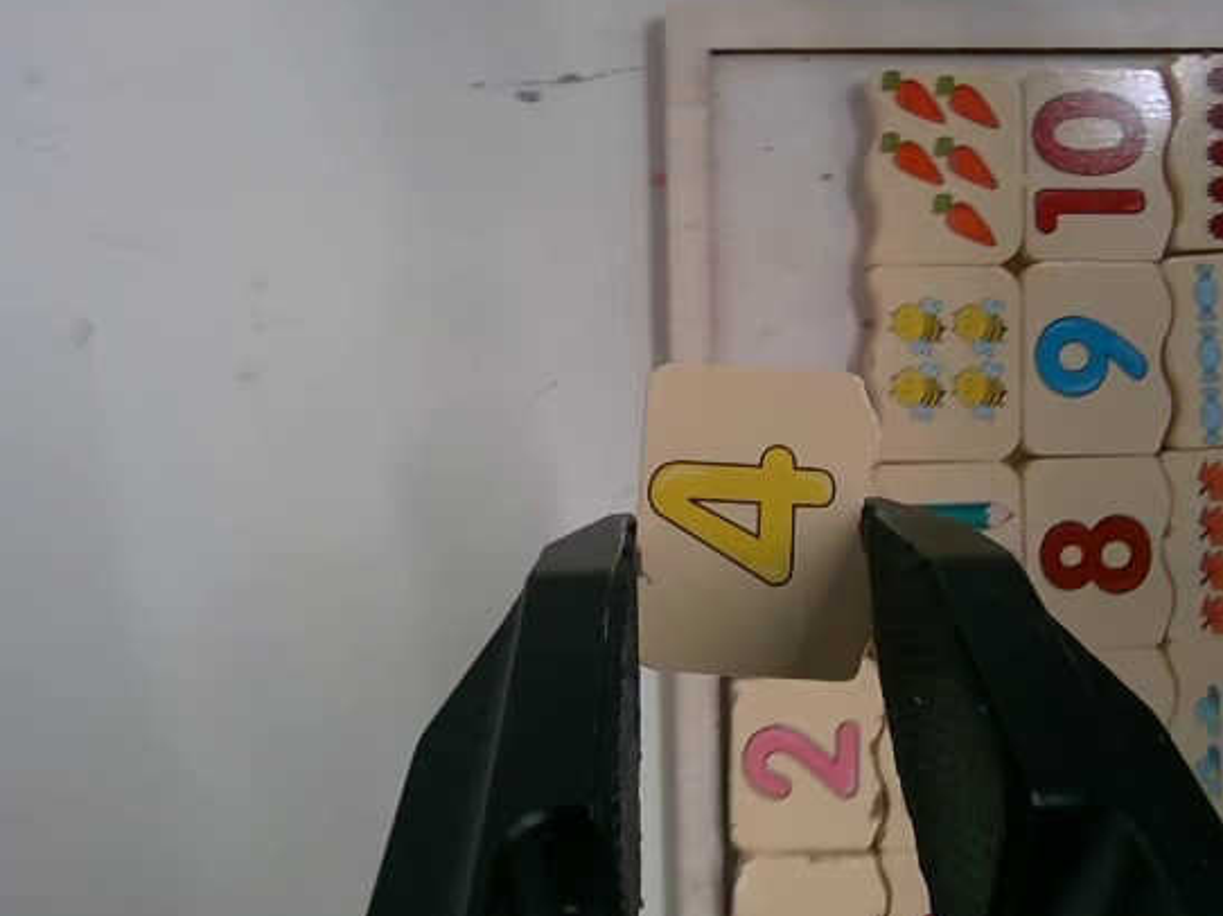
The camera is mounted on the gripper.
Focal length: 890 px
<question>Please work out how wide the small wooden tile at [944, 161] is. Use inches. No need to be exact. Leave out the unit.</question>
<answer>1</answer>
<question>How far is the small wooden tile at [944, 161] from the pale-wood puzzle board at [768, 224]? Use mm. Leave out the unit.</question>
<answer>34</answer>
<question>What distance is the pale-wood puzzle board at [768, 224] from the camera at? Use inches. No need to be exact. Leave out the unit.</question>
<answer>6</answer>
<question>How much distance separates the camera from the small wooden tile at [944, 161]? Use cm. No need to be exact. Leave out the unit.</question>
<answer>16</answer>
